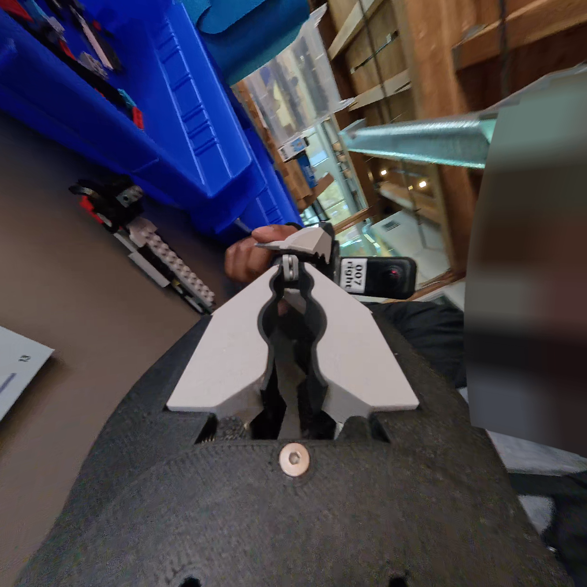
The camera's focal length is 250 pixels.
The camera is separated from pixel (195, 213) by 28.1 cm.
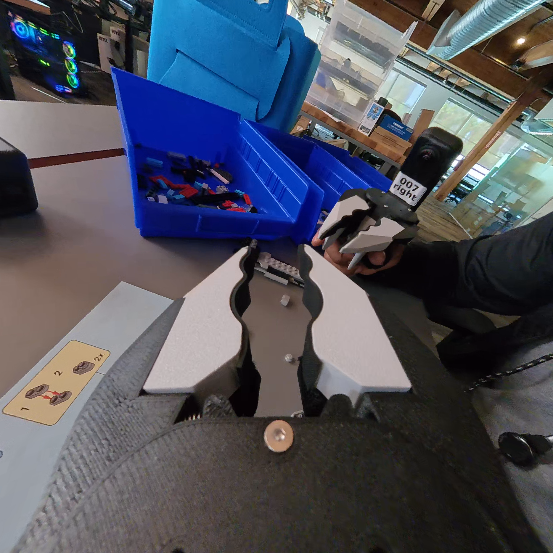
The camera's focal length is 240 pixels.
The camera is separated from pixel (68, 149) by 34.5 cm.
